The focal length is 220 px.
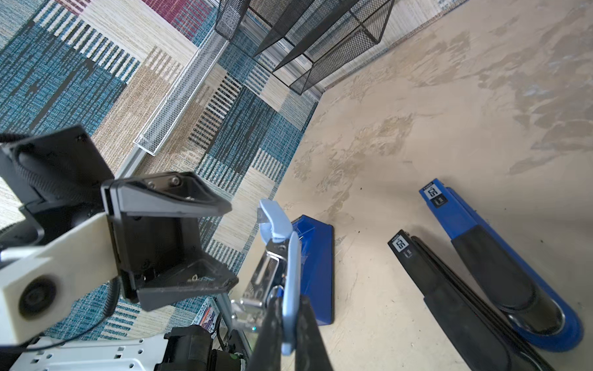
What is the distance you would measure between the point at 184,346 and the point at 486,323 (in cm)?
40.6

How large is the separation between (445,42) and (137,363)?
71.4 centimetres

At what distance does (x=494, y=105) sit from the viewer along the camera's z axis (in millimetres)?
282

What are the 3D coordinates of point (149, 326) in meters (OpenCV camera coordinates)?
(-0.424, 0.377, 0.621)

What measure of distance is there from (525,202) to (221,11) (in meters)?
0.701

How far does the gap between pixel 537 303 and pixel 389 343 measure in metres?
0.150

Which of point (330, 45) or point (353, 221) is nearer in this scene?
point (353, 221)

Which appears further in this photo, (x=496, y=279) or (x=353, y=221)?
(x=353, y=221)

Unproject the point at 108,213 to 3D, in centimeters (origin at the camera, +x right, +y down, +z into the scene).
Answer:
(-15.1, 2.1, 17.1)

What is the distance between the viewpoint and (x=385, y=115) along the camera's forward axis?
448 mm

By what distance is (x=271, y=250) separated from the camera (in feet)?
0.398

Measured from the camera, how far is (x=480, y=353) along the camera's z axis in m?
0.146

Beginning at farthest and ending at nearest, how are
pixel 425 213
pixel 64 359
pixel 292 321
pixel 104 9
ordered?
pixel 104 9 > pixel 64 359 > pixel 425 213 > pixel 292 321

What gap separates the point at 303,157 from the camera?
2.198 feet

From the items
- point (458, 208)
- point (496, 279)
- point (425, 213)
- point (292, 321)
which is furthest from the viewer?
point (425, 213)

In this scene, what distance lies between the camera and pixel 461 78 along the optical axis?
34.1cm

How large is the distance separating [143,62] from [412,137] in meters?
0.709

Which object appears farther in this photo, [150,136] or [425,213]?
[150,136]

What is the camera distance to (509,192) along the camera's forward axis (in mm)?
227

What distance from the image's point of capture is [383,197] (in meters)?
0.353

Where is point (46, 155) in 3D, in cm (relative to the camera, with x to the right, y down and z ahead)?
(-21.4, -2.4, 18.2)

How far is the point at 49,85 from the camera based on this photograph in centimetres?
51.5

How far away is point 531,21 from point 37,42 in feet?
3.113
